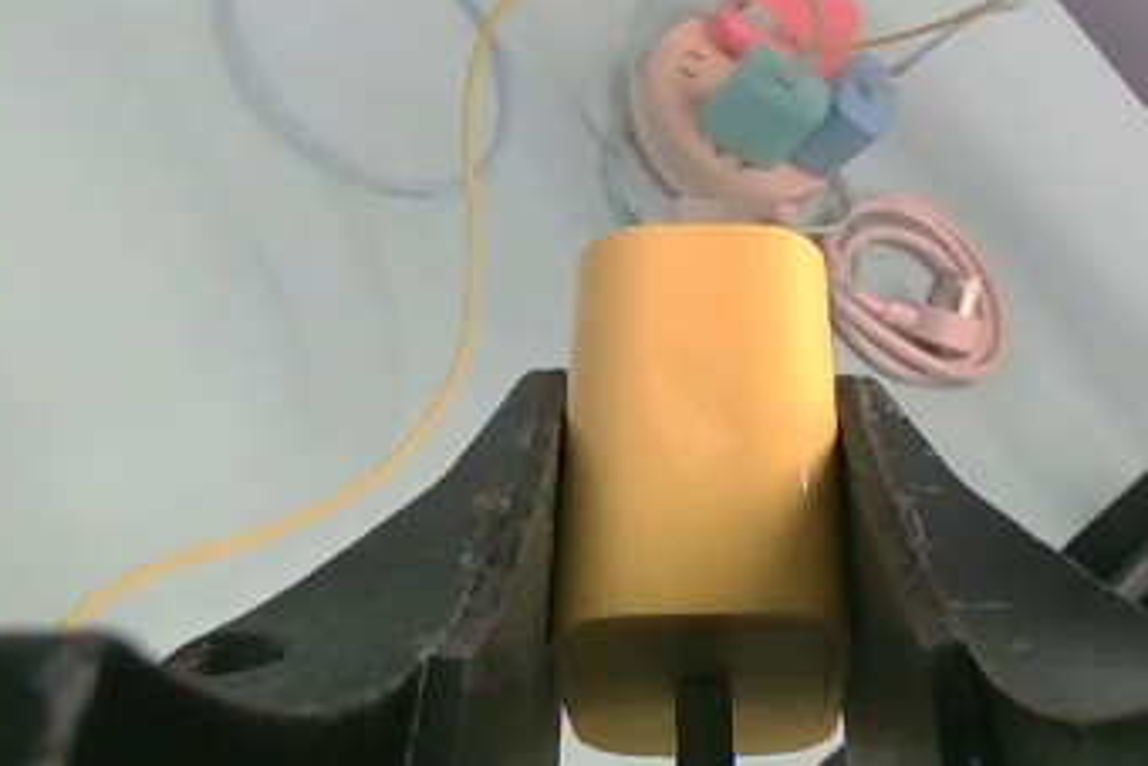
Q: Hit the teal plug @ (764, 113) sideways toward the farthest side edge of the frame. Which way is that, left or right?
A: left
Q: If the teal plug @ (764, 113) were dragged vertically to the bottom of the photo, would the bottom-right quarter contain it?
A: yes
